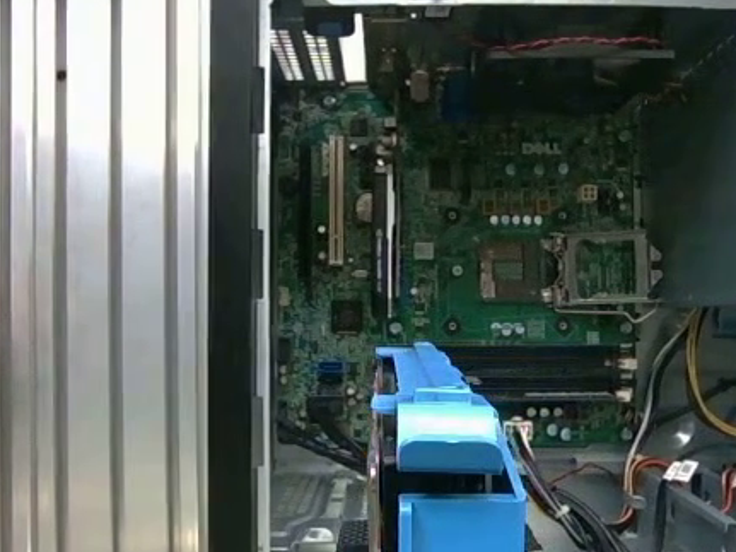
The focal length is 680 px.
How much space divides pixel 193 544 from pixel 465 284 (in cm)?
26.3

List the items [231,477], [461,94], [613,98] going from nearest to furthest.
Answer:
[231,477]
[613,98]
[461,94]

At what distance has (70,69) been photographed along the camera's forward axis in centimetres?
49.5

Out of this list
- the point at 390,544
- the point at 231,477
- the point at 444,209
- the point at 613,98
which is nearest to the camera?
the point at 390,544

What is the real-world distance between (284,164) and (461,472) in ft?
1.249

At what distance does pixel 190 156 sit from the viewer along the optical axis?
1.604 feet

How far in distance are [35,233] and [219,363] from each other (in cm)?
26.2

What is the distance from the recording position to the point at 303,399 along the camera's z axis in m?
0.456

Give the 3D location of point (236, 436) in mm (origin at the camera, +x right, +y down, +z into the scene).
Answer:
(-59, 72, 303)

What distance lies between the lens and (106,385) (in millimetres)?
482

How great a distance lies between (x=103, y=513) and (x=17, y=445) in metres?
0.078

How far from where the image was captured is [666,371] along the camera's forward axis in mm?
458

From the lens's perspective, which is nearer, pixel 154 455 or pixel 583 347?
pixel 583 347

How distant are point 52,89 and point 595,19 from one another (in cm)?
37.9

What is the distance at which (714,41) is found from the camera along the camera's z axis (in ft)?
1.141

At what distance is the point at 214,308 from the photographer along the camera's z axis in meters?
0.306

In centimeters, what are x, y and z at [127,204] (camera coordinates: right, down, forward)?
(-17.2, -5.1, 48.9)

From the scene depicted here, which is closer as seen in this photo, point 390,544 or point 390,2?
point 390,544

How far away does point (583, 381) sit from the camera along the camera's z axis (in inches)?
17.49

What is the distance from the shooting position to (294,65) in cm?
42.9

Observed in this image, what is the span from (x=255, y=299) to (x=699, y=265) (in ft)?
0.813

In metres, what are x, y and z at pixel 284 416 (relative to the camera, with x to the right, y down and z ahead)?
(-0.056, 0.094, 0.455)

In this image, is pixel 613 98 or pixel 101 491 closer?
pixel 613 98
